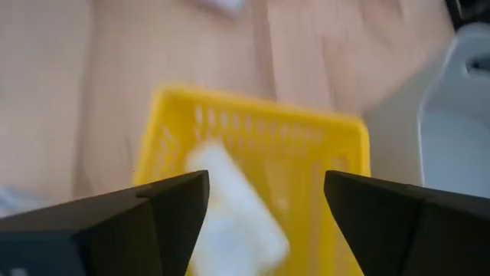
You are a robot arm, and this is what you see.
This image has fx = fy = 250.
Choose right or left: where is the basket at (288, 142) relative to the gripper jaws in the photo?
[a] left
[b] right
b
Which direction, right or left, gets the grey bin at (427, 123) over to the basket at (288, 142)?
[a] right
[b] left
b
